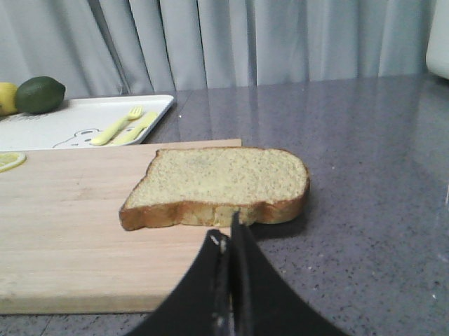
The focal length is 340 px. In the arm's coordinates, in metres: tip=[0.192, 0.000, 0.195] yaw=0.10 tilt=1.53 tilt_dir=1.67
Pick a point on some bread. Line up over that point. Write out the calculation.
Bread: at (189, 187)
Spot straight below the gripper: below the picture
Offset right in the picture ~ -0.035 m
Offset up in the picture ~ 0.148 m
Picture right, in the arm's axes = (cos(yaw), sin(yaw)) = (cos(0.10), sin(0.10)) = (0.995, 0.100)
Picture up, in the arm's axes = (-sin(yaw), cos(yaw)) = (-0.100, 0.995)
Move = offset right * picture right + offset up * picture up = -0.035 * (0.995, 0.100) + 0.148 * (-0.100, 0.995) = (-0.050, 0.144) m
New position = tip + move = (0.192, 0.000) + (-0.050, 0.144) = (0.142, 0.144) m
Length of the move = sqrt((-0.050)**2 + 0.144**2) = 0.152 m
Lined up to begin with (within 0.02 m)? 0.152 >= 0.02, so no
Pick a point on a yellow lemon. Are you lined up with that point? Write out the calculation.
Yellow lemon: at (15, 161)
Spot straight below the gripper: below the picture
Offset right in the picture ~ -0.247 m
Offset up in the picture ~ 0.267 m
Picture right, in the arm's axes = (cos(yaw), sin(yaw)) = (cos(0.10), sin(0.10)) = (0.995, 0.100)
Picture up, in the arm's axes = (-sin(yaw), cos(yaw)) = (-0.100, 0.995)
Move = offset right * picture right + offset up * picture up = -0.247 * (0.995, 0.100) + 0.267 * (-0.100, 0.995) = (-0.272, 0.241) m
New position = tip + move = (0.192, 0.000) + (-0.272, 0.241) = (-0.080, 0.241) m
Length of the move = sqrt((-0.272)**2 + 0.241**2) = 0.363 m
Lined up (within 0.02 m)? 0.363 >= 0.02, so no
